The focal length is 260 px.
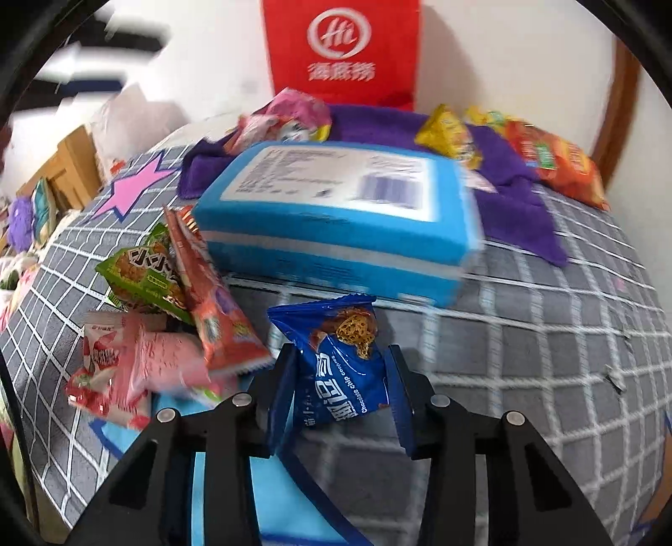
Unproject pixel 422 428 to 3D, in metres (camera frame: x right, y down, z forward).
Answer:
(0.024, 0.043, 0.067)

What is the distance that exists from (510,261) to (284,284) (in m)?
0.172

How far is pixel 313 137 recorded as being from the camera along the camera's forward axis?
24.9cm

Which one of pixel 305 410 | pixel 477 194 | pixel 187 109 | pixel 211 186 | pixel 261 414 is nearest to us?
pixel 261 414

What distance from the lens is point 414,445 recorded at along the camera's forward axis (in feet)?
0.204

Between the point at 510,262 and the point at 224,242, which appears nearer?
the point at 224,242

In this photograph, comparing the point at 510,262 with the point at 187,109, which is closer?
the point at 510,262

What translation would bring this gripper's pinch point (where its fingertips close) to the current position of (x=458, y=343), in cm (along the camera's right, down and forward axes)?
(6.6, -0.3, 0.6)

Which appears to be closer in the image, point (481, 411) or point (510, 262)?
point (481, 411)

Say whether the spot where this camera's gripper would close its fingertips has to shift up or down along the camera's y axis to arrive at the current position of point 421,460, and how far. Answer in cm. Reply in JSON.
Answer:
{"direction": "down", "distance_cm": 4.6}

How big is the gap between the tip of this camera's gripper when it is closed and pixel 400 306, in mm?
45

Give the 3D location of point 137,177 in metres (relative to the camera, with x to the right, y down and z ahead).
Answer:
(-0.322, -0.170, 0.286)

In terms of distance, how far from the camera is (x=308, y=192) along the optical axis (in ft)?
0.419

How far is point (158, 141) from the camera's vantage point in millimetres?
416

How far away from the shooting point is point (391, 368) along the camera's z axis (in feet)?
0.331

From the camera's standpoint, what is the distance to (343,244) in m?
0.128

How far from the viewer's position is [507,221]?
17.7 centimetres

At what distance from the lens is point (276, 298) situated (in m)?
0.153

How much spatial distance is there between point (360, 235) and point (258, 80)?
505mm

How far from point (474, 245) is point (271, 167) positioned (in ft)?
0.409

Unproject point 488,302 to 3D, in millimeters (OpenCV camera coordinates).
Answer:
(97, 11, 151)

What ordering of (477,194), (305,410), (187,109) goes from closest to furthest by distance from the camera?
(305,410)
(477,194)
(187,109)

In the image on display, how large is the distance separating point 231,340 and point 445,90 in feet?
1.718

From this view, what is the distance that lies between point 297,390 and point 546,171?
14.84 inches

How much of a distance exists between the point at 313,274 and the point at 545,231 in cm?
19.7

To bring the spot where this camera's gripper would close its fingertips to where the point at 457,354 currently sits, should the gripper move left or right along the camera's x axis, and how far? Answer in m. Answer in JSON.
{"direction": "right", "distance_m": 0.064}

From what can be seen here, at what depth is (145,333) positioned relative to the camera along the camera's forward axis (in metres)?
0.114
